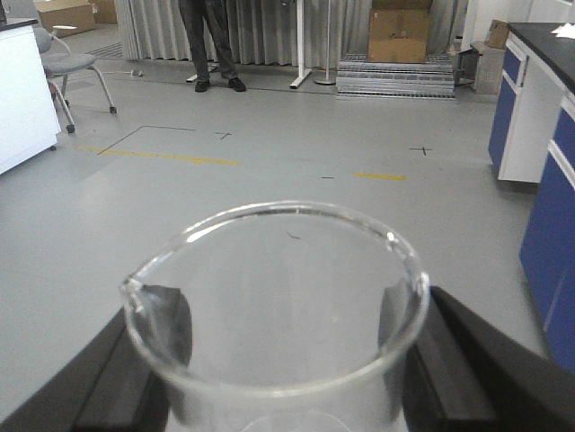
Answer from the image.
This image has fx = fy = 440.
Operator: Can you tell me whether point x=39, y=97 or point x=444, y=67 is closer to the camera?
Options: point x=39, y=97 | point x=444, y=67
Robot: point x=39, y=97
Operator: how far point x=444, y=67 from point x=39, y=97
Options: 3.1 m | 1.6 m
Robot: 3.1 m
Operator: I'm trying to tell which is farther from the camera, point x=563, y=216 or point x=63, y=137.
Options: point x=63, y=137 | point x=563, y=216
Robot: point x=63, y=137
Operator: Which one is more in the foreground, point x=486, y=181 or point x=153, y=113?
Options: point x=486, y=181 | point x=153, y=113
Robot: point x=486, y=181
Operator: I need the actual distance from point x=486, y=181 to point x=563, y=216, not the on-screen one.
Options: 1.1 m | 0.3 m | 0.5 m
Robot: 1.1 m
